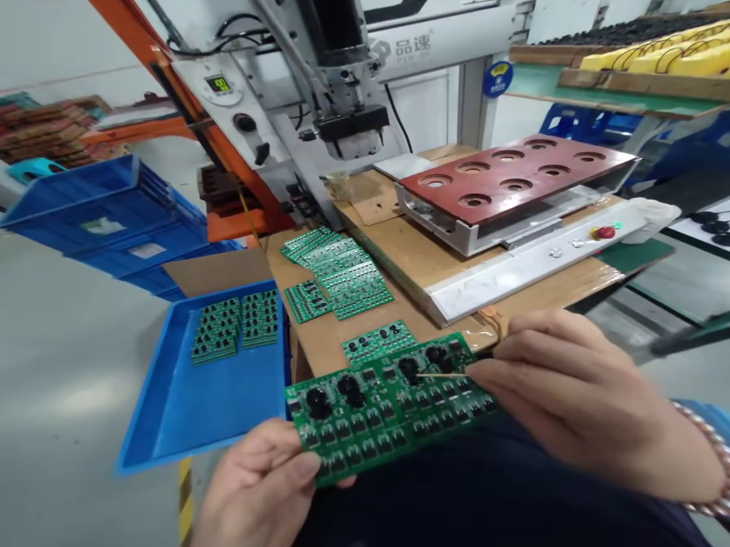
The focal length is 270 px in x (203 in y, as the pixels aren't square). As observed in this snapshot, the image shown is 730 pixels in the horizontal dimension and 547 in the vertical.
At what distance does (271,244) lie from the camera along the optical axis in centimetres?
78.3

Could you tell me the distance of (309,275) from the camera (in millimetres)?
703

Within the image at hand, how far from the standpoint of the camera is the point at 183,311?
99.1cm

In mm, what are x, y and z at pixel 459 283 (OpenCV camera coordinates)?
(151, 20, 410)

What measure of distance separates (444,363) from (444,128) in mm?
930

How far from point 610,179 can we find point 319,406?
0.638 m

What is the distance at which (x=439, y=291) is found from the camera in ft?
1.336

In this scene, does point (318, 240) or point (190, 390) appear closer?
point (318, 240)

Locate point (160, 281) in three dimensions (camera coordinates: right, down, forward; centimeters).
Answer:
(-85.5, 3.9, 122.6)

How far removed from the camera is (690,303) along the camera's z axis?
955 mm

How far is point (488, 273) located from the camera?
0.414 metres

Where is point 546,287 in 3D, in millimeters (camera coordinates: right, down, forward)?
(358, 37, 489)

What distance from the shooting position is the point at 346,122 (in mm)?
391

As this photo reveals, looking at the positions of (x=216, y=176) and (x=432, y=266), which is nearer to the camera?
(x=432, y=266)

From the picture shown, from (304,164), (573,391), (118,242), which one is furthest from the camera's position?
(118,242)

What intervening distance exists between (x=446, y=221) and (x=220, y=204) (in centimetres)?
92.2

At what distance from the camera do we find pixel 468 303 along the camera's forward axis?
40.6cm

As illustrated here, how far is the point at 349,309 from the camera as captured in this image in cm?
57.1

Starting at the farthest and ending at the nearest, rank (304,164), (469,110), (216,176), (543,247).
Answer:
(216,176)
(469,110)
(304,164)
(543,247)

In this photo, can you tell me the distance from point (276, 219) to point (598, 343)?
94.2cm

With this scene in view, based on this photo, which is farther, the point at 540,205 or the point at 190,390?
the point at 190,390

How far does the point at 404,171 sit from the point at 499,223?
35.0cm

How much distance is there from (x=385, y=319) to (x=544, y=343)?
0.419m
